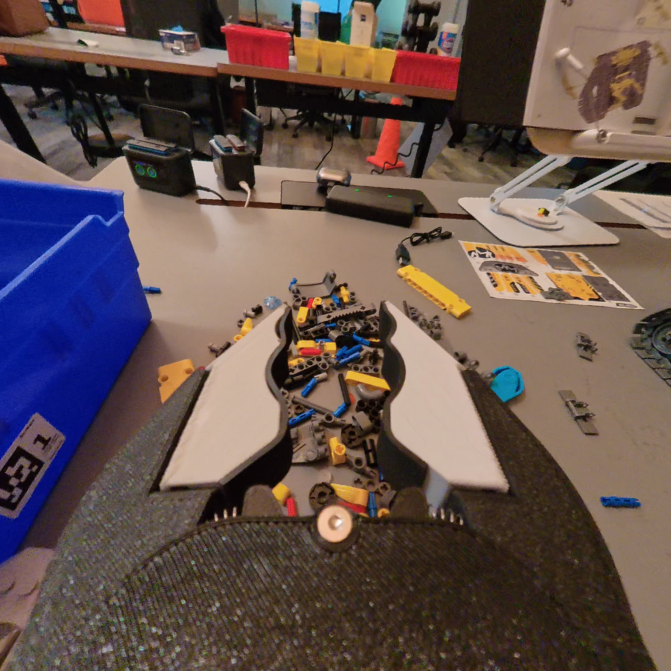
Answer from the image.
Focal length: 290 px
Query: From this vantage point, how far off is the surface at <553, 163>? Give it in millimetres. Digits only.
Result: 383
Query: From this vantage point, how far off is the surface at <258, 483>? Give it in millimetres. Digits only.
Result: 68
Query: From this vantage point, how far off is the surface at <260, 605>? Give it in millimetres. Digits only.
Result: 42
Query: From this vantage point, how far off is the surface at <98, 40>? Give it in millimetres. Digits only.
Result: 1413
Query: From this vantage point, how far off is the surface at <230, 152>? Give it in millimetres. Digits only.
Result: 430
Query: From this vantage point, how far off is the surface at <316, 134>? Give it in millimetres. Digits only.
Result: 3556
